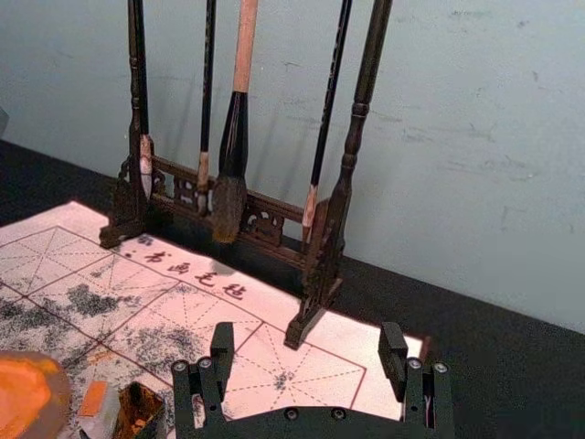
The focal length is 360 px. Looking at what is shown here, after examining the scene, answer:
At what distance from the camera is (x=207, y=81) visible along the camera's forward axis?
31.3cm

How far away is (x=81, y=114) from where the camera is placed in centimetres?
59.2

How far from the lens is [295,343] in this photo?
0.31m

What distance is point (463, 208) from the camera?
386 millimetres

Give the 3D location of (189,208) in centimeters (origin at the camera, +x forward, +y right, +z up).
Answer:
(39.2, -11.0, 1.2)

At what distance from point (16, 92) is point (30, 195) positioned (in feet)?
0.89

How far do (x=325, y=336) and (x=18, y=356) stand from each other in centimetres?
23.7

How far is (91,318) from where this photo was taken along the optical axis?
0.31m

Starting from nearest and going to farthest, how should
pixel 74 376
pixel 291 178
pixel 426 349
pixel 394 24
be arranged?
1. pixel 74 376
2. pixel 426 349
3. pixel 394 24
4. pixel 291 178

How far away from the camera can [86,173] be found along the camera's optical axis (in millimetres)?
594

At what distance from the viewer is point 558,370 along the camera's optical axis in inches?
12.54

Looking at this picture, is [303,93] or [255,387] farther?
[303,93]

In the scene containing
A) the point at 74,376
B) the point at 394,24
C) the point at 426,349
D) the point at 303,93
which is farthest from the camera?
the point at 303,93

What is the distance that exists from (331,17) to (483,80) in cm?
17.0

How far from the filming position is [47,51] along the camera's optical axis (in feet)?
1.91

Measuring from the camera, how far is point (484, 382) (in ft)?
0.98

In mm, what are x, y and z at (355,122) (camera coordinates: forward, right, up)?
(269, 48, 73)

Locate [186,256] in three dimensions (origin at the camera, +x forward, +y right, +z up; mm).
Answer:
(416, -121, -43)

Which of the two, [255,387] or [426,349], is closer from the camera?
[255,387]

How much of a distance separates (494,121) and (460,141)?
3.5 cm

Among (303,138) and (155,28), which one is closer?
(303,138)

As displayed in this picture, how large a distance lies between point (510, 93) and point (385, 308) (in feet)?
0.79

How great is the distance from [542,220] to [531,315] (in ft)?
0.36
